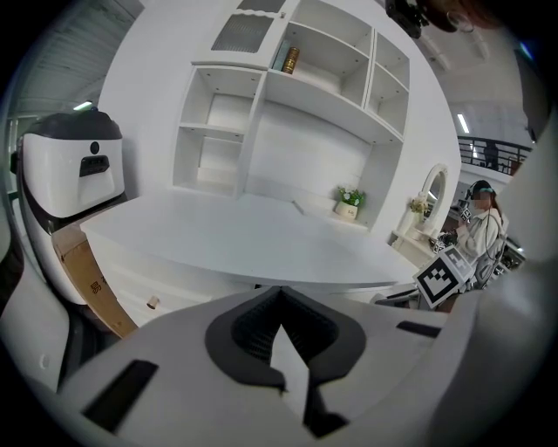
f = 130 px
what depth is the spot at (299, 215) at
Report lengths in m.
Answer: 0.54m
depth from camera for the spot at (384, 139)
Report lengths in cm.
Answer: 50cm
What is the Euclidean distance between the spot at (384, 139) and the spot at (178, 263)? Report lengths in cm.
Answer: 92cm
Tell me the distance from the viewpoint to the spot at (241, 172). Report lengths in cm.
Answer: 48cm
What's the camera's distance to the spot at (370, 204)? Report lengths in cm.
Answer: 65cm
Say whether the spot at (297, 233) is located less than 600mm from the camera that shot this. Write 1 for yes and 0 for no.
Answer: 1
